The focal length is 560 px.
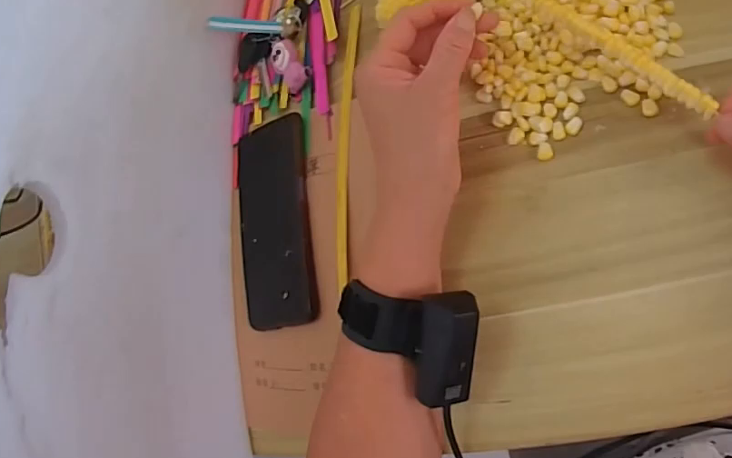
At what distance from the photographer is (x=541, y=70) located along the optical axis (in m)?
0.35

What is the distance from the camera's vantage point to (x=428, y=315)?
31.2cm

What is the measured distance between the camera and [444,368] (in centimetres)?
31.4

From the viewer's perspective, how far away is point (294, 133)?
440mm

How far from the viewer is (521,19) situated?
36.0 centimetres

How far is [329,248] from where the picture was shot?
16.22 inches

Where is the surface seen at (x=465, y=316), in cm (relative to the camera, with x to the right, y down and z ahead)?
(5.4, 4.8, 30.4)

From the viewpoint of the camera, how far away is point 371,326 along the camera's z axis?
1.080 ft

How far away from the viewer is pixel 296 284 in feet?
1.36

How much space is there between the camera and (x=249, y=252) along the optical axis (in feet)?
1.48

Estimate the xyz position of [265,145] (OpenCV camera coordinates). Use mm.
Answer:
(-87, -65, 457)
